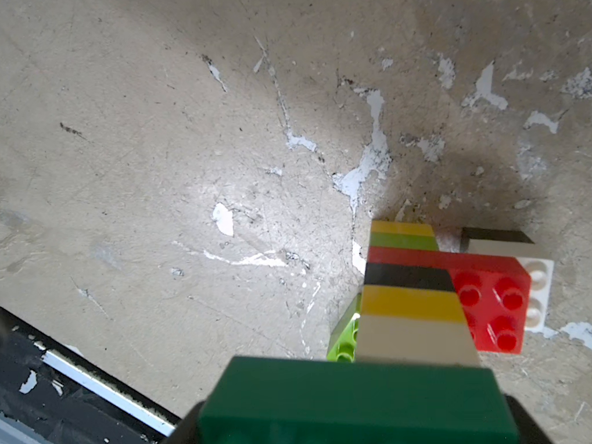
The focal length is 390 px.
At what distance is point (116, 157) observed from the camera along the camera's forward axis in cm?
22.7

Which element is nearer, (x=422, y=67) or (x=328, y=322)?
(x=422, y=67)

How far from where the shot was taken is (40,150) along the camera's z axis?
23.5 cm

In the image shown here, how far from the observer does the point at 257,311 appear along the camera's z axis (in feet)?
0.78

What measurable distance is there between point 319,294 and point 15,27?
0.672 feet

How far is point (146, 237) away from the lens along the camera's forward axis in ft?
0.78

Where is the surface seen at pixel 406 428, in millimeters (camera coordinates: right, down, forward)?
(22, 37, 75)

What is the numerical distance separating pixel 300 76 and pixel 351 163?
48 mm

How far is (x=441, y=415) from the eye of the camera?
7.7 centimetres

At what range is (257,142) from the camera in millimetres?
207

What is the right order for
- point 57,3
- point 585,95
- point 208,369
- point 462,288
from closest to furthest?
point 462,288, point 585,95, point 57,3, point 208,369

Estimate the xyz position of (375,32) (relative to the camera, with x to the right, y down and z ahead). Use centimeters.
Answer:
(3.9, -8.4, 17.9)

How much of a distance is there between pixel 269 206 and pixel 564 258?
6.24 inches

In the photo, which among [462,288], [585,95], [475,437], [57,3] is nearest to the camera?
[475,437]

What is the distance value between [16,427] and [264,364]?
28.0cm

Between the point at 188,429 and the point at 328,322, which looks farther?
the point at 328,322

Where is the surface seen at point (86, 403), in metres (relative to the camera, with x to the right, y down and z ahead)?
(-0.132, 0.107, 0.281)

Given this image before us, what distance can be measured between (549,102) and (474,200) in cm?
5.6

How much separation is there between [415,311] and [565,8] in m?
0.15

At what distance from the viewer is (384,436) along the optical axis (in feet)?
0.25

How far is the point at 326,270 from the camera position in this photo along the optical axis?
0.22 meters

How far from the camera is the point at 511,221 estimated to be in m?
0.19
